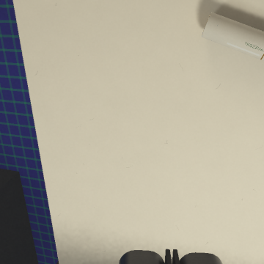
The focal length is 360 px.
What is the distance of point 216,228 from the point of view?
392mm

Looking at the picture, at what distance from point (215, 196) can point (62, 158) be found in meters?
0.18

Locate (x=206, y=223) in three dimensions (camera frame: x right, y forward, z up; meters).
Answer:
(0.082, 0.393, -0.101)

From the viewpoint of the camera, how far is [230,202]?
0.37 metres

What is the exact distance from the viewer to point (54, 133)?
1.334ft

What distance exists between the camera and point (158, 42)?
32.2 cm

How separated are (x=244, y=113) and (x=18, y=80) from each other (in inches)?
52.67

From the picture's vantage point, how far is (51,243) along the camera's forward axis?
6.272 feet

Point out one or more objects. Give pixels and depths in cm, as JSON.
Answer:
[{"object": "battery", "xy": [248, 40], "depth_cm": 27.6}]

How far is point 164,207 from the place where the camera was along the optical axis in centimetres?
40.3

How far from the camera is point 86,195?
433 millimetres

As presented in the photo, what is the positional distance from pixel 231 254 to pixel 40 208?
155.0 cm

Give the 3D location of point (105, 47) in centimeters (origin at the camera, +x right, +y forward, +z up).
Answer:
(-2.5, 34.0, 8.1)

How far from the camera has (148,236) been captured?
429mm
